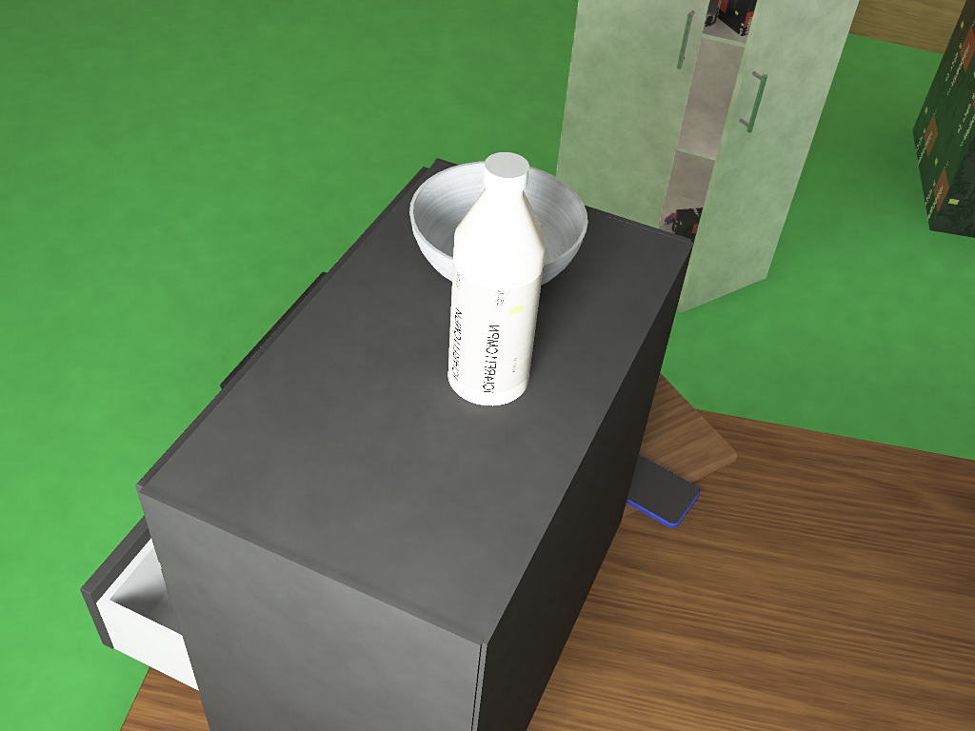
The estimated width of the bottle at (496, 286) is 6.3 cm.
